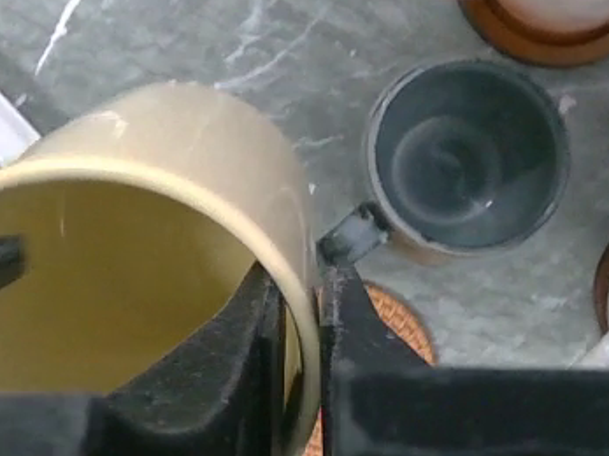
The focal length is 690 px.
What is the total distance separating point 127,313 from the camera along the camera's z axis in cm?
20.2

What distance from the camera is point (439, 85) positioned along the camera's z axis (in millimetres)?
289

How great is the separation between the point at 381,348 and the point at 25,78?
338 mm

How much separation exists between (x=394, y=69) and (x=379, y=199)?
0.392 ft

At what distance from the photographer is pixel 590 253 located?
0.352 meters

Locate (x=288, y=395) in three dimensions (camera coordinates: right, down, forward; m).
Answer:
(-0.003, 0.033, 0.137)

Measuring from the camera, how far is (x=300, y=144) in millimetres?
363

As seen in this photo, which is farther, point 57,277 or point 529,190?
point 529,190

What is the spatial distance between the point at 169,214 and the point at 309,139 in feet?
0.530

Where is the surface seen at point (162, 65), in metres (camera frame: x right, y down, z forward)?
(-0.076, -0.087, 0.369)

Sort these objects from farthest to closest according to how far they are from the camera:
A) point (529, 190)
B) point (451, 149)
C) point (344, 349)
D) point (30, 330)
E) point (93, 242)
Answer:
point (451, 149)
point (529, 190)
point (93, 242)
point (30, 330)
point (344, 349)

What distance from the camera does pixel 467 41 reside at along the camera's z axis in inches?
14.03

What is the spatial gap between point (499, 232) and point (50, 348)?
19.0cm

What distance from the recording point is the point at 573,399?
33 millimetres

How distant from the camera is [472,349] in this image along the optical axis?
35.7 centimetres

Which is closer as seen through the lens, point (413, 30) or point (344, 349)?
point (344, 349)

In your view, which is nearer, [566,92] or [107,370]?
[107,370]

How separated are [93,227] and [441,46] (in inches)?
9.07

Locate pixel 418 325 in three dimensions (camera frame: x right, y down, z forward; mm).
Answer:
(59, 50, 355)

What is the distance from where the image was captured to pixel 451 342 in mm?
357

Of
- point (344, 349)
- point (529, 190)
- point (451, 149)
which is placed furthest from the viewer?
point (451, 149)

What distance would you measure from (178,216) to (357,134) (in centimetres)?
16.8

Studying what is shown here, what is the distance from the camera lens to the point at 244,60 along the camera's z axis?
366 millimetres
